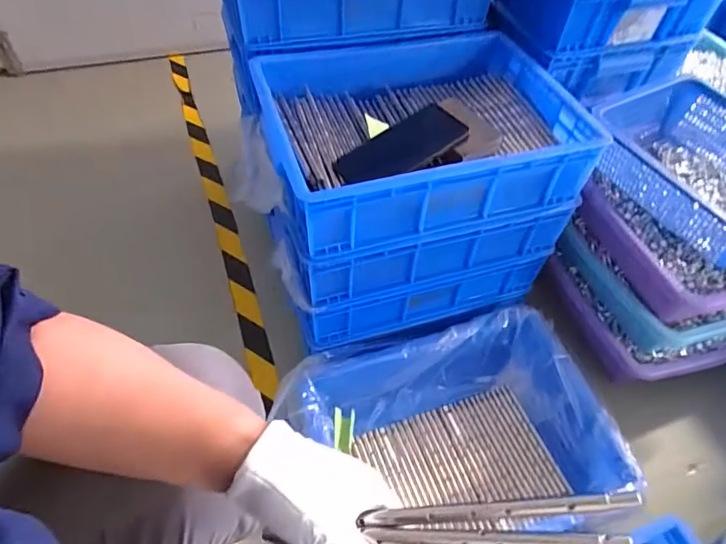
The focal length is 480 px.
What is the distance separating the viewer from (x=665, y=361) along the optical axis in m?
0.78

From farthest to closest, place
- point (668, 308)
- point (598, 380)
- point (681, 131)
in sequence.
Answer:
point (598, 380) > point (681, 131) > point (668, 308)

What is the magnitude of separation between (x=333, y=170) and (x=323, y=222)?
0.09m

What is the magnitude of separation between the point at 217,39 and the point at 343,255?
1191mm

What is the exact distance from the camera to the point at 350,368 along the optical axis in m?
0.73

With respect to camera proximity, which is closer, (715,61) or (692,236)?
(692,236)

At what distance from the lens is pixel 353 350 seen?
747 mm

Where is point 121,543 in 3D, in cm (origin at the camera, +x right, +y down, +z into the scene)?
(-16.6, 18.7, 33.4)

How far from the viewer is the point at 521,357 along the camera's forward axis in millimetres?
834

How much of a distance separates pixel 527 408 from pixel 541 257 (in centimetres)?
25.0

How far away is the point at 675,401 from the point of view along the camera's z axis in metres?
0.81

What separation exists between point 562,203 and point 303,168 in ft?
1.20

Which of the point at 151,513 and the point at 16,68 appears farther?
the point at 16,68

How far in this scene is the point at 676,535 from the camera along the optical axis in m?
0.61

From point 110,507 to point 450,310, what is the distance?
1.892 ft

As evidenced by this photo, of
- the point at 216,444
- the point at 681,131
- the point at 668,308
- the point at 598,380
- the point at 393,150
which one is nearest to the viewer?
the point at 216,444

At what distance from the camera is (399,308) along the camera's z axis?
759 millimetres

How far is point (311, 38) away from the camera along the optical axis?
735 mm

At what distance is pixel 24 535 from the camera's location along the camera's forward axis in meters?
0.23

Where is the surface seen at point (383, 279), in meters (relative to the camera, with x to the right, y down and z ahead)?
(0.028, 0.010, 0.668)

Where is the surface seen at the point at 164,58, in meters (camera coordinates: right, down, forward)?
(-0.600, -0.647, 1.461)

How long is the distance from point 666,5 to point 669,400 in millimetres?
634

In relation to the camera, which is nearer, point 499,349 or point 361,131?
point 361,131
